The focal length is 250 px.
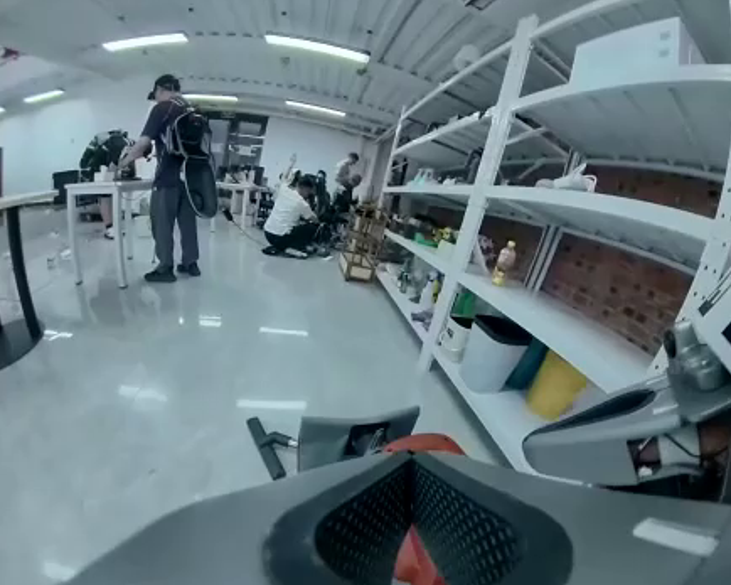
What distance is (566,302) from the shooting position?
1.151 m

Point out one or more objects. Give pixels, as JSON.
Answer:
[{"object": "vacuum", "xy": [423, 447]}]

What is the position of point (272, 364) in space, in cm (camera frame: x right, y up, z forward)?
(-46.2, -34.1, 119.7)

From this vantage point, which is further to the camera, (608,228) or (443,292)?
(443,292)

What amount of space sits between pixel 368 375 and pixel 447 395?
421 millimetres

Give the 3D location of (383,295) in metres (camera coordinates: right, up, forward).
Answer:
(0.167, -0.030, 2.451)

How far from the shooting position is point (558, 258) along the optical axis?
4.059ft

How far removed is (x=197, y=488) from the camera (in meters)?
0.567

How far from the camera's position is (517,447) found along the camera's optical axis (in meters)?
0.662

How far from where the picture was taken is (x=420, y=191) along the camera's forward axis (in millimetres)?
1805

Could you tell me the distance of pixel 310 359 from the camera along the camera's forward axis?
4.234 feet

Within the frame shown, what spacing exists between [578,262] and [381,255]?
79.51 inches

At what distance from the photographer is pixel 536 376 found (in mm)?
884

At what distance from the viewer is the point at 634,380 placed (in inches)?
15.86

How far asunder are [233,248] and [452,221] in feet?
8.355

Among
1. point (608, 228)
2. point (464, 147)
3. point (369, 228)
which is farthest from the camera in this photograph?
point (369, 228)

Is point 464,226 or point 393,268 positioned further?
point 393,268

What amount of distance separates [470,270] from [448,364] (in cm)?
50.1
